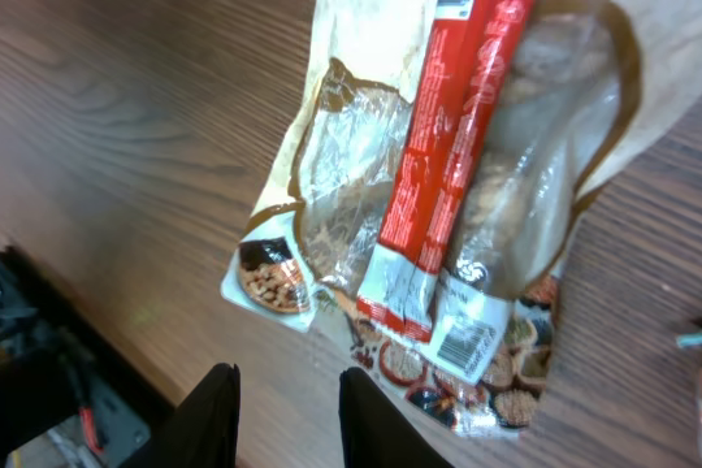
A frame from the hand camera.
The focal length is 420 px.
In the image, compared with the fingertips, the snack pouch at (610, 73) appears higher.
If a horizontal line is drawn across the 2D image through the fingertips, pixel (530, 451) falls below it.
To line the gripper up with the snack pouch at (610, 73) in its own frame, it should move 4.1 inches right and 2.4 inches up.
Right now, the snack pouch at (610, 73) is 5.6 inches from the gripper tips.
